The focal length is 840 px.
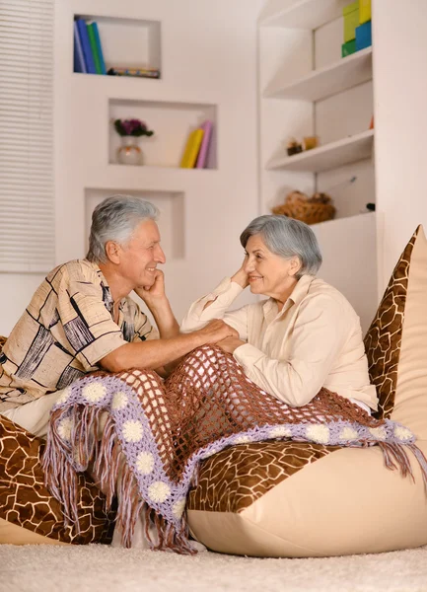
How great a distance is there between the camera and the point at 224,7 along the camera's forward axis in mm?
4855

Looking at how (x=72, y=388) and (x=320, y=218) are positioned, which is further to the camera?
(x=320, y=218)

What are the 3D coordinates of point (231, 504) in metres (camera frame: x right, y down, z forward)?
(0.04, 0.51, 2.05)

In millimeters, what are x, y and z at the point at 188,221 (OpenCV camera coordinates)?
(-140, -424, 4781)

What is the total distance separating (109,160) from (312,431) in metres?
3.00

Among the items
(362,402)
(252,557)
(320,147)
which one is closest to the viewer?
(252,557)

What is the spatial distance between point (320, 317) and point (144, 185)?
248cm

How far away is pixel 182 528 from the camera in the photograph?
2291mm

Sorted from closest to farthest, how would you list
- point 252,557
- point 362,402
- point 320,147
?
point 252,557 → point 362,402 → point 320,147

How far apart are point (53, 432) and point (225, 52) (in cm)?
307

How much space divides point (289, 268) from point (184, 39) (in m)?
2.50

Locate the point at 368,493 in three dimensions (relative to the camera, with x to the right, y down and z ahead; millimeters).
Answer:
(401, 512, 2174)

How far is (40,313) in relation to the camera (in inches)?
105

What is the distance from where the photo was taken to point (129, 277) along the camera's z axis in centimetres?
284

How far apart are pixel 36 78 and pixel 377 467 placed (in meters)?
3.17

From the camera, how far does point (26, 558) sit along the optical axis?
2.07m

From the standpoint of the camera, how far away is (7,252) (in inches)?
176

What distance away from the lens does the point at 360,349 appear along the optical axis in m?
2.60

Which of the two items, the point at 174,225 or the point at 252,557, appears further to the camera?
the point at 174,225

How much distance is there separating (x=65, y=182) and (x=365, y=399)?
2.59 metres

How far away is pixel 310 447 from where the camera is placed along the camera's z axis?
7.23ft

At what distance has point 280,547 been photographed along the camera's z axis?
2072 millimetres

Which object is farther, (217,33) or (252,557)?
(217,33)
